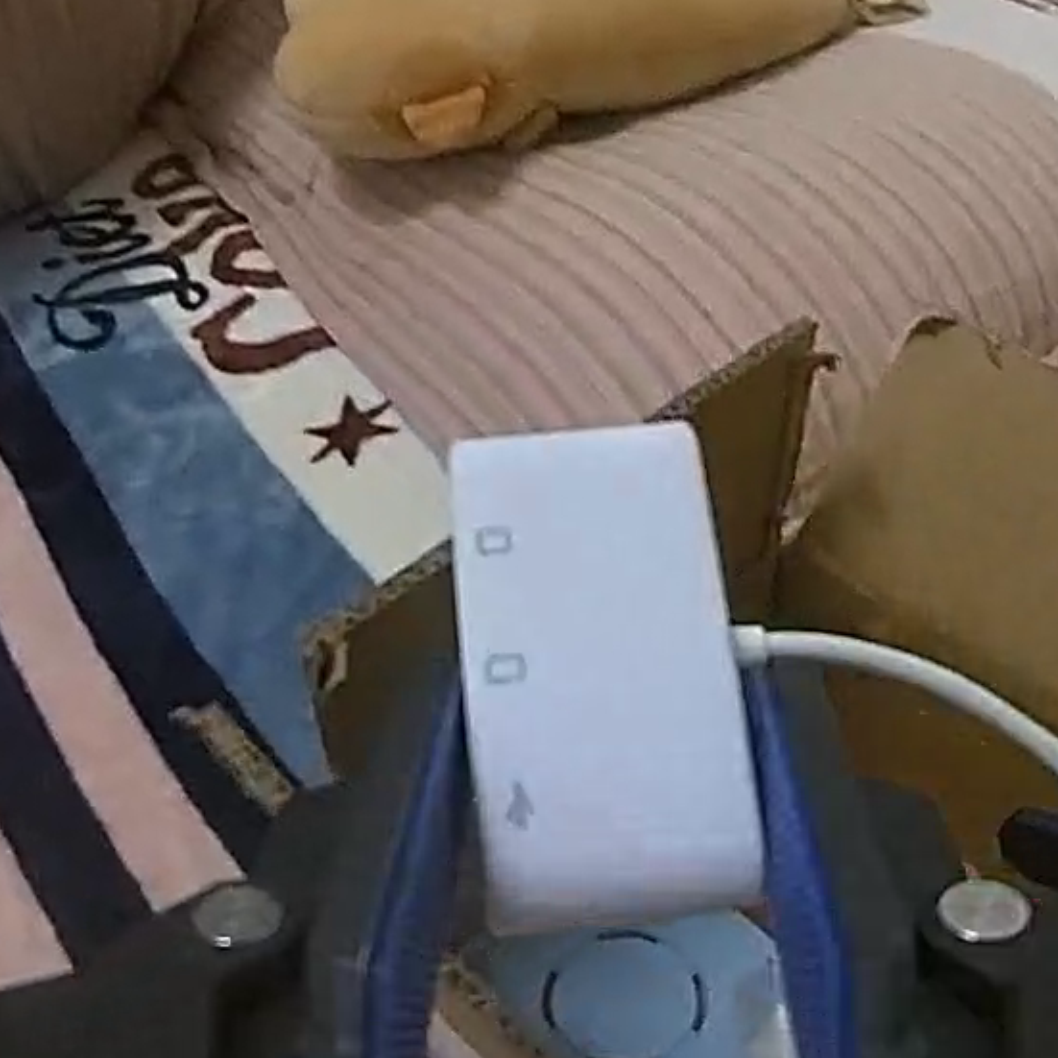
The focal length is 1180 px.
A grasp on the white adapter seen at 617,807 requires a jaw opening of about 2.7 centimetres.
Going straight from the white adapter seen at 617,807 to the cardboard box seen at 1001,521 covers 17.5 centimetres.
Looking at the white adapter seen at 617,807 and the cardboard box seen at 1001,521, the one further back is the cardboard box.
